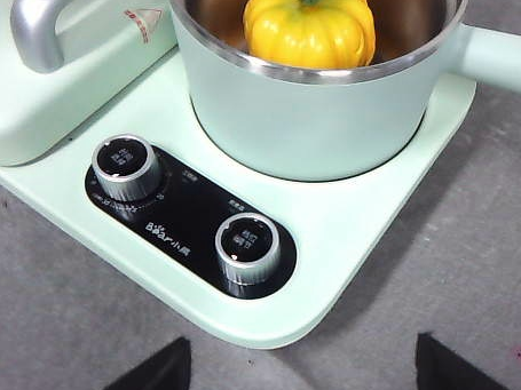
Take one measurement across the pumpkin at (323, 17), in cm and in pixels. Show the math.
Real size ≈ 7.8 cm
Opposite edges: (243, 17), (372, 17)
Size in the image = 372 - 243 = 129 px
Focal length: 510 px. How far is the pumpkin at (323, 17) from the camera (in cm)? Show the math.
Distance from the camera = focal length × real size / size in the image = 510 × 7.8 / 129 = 30.8 cm
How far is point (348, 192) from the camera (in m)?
0.302
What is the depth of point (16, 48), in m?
0.286
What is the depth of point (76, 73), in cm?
29.5
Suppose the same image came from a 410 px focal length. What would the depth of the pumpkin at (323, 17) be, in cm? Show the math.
Distance from the camera = focal length × real size / size in the image = 410 × 7.8 / 129 = 24.8 cm
